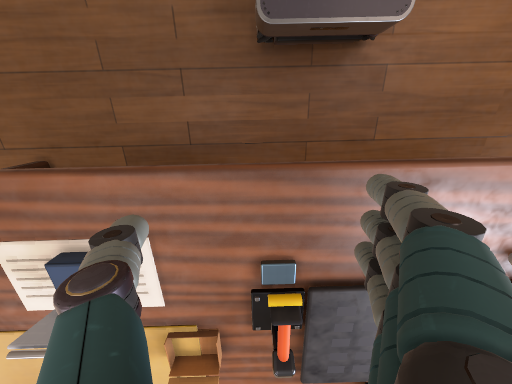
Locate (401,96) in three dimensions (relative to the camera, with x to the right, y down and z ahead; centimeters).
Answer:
(74.3, -48.8, 103.2)

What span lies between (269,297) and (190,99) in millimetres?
994

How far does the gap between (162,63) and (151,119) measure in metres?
0.269

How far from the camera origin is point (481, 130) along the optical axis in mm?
1098

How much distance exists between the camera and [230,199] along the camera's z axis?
41.0 centimetres

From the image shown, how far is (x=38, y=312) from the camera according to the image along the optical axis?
0.509m

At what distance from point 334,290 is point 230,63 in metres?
1.026

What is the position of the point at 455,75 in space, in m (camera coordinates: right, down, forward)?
(0.990, -0.578, 1.002)

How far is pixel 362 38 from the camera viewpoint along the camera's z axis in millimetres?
876

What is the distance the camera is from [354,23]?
0.701 m

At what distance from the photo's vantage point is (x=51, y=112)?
102.9 cm

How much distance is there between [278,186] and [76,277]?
330 mm

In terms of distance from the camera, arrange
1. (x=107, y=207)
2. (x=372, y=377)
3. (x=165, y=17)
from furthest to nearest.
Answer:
(x=165, y=17), (x=107, y=207), (x=372, y=377)

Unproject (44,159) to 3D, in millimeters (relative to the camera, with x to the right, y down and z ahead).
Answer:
(-1164, -179, 1112)

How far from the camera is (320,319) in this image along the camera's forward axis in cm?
49.6

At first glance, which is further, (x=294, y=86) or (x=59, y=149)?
(x=59, y=149)

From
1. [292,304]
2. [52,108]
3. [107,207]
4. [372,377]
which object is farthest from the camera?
[52,108]

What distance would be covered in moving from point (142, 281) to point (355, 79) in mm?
1201

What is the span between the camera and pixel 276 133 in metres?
1.085

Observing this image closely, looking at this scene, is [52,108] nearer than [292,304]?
No

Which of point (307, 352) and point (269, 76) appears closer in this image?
point (307, 352)

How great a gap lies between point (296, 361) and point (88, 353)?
2.307 ft

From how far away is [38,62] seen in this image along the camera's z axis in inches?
37.50
